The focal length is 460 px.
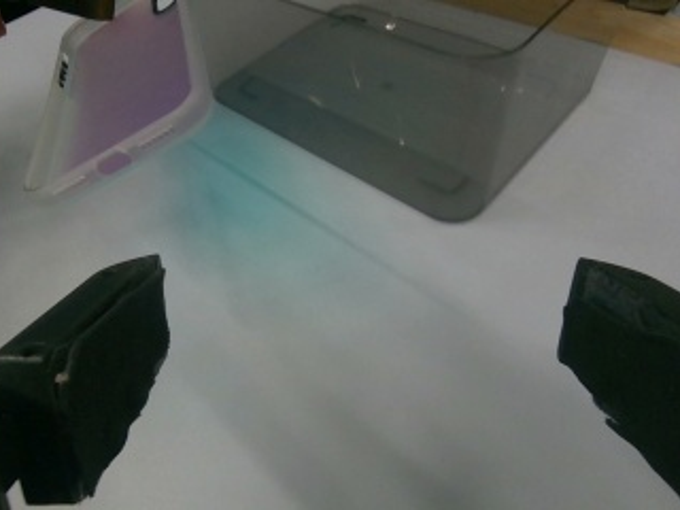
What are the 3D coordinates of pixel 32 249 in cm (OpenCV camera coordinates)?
(-18.7, -0.3, 27.1)

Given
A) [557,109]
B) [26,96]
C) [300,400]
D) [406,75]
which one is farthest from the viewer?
[26,96]

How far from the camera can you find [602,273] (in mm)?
81

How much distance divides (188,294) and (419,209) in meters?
0.133

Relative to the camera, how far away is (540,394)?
196 millimetres

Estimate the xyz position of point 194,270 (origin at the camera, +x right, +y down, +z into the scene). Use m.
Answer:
(-0.080, 0.009, 0.250)

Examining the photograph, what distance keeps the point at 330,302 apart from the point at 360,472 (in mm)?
80

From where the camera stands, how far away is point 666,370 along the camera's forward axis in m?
0.069

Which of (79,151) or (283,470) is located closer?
(79,151)

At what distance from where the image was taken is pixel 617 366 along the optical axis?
0.078 meters

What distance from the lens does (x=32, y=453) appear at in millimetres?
60

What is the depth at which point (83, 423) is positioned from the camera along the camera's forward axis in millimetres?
61

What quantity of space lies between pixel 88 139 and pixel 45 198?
0.028 m

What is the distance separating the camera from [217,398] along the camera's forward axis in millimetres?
207

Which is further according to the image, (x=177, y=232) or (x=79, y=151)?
(x=177, y=232)

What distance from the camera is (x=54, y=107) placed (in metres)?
0.200

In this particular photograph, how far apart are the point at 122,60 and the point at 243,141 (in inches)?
4.46

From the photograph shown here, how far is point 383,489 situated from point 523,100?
0.176 metres

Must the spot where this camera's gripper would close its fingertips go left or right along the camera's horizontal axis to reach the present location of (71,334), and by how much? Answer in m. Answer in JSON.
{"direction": "left", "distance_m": 0.040}

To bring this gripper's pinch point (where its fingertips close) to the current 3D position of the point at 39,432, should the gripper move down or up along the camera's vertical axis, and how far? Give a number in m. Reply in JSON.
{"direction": "down", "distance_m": 0.017}

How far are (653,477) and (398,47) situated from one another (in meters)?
0.314

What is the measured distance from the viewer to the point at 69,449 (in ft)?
0.195

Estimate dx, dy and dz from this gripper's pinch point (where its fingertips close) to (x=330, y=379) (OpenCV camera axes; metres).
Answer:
(-0.007, 0.049, 0.095)

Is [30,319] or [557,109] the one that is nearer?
[30,319]

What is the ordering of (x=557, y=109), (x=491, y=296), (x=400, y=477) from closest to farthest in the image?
(x=400, y=477)
(x=491, y=296)
(x=557, y=109)

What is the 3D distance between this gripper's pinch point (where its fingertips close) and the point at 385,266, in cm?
13.0

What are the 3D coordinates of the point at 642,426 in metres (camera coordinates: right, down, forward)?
(0.047, 0.027, 0.074)
